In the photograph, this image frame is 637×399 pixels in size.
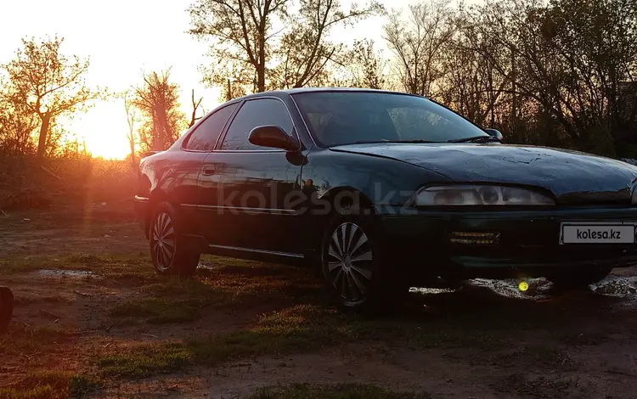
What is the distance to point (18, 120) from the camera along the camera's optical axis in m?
27.0

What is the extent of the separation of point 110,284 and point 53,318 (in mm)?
1647

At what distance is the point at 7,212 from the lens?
16.4 m

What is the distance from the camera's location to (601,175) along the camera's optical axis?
4340 mm

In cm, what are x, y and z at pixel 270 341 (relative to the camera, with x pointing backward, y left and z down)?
(-398, 27, 79)

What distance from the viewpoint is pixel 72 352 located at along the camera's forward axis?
3875mm

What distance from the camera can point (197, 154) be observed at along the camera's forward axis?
6.33 m

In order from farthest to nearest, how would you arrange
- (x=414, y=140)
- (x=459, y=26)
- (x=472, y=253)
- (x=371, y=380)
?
(x=459, y=26)
(x=414, y=140)
(x=472, y=253)
(x=371, y=380)

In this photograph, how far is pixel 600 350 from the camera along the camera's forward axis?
364 centimetres

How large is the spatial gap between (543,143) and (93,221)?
18.0 meters

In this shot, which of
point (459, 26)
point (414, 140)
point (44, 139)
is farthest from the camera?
point (459, 26)

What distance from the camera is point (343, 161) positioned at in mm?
4715

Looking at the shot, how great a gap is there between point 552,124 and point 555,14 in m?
4.20

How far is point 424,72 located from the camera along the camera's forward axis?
41.7 m

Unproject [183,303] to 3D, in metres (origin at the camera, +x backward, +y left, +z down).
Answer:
(-5.38, 1.02, 0.78)

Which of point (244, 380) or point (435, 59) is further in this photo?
point (435, 59)

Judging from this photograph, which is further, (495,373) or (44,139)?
(44,139)

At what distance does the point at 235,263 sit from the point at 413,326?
398cm

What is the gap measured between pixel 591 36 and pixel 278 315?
2490 centimetres

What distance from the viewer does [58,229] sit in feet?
40.9

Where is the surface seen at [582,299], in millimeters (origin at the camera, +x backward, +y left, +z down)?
(-5086, -1877, 710)

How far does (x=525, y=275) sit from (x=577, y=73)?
25140 mm

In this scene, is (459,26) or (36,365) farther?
(459,26)
